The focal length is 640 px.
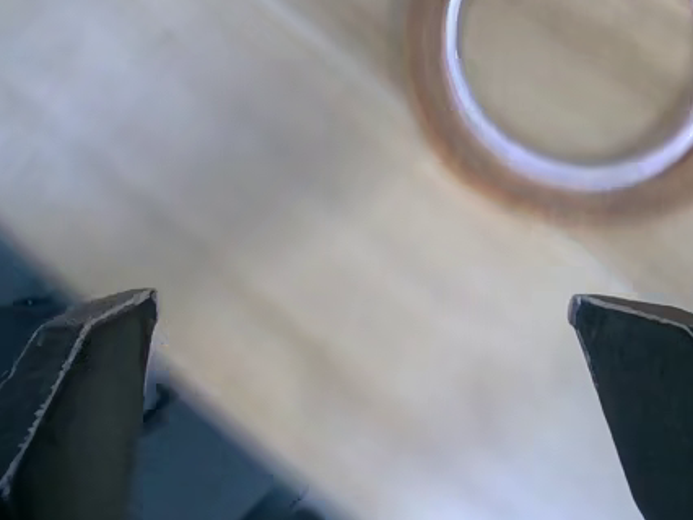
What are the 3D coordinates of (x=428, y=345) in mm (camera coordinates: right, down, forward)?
(25, 26, 196)

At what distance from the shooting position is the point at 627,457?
0.302 feet

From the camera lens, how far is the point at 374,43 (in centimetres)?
19.5

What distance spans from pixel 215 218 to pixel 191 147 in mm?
23

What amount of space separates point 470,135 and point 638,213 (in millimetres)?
58

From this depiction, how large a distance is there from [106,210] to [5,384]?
4.98 inches

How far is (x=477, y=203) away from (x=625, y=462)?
0.12 m

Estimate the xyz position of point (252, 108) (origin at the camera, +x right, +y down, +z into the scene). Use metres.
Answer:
(-0.028, -0.046, 0.191)

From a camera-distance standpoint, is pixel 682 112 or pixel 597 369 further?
pixel 682 112

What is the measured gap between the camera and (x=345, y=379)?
7.61 inches

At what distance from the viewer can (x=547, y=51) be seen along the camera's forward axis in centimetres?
20.0

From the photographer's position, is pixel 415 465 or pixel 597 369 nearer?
pixel 597 369

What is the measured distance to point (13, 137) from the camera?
18.4 cm

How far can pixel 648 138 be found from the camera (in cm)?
20.5

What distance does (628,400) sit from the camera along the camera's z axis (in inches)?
3.60

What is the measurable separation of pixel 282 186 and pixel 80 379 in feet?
0.42

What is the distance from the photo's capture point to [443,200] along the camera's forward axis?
0.645ft

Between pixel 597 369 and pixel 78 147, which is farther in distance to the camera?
pixel 78 147

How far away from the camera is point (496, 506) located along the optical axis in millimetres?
199

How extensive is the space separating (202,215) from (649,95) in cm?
14.4

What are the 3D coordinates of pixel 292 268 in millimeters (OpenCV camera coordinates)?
(-16, 3, 191)
